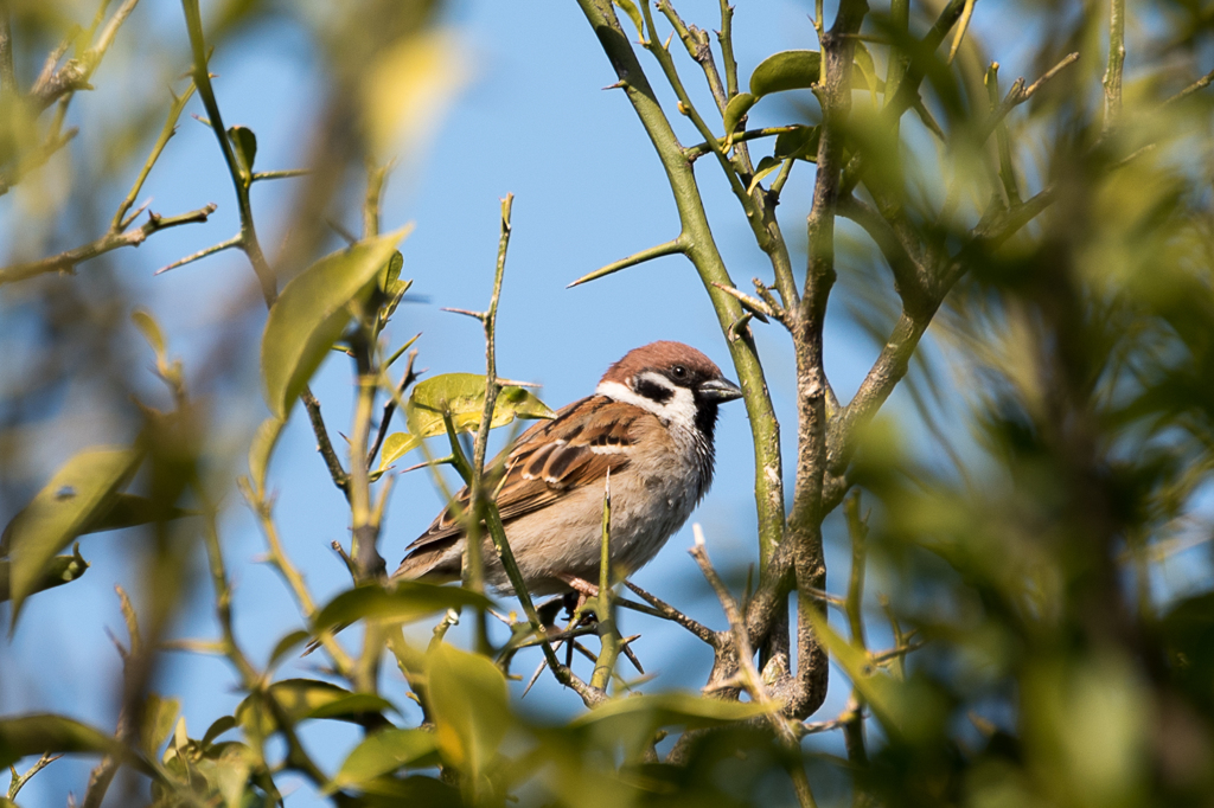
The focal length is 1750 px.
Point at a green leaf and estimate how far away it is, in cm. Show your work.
Position in the image: (658, 714)
Opposite edges: (570, 724), (762, 707)
Apparent size = sqrt((762 - 570)^2 + (724 - 707)^2) = 193 px
True size ≈ 4.4 cm
Distance = focal length * true size / apparent size = 1750 * 4.4 / 193 = 39.9 cm
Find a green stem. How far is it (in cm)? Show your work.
Position in the image: (606, 608)
Opposite edges: (606, 688), (608, 472)
Apparent size = sqrt((608 - 606)^2 + (688 - 472)^2) = 216 px
True size ≈ 6.3 cm
Distance = focal length * true size / apparent size = 1750 * 6.3 / 216 = 51.0 cm
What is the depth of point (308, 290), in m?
0.417
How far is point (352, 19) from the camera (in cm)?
38.9
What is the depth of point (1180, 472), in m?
0.400
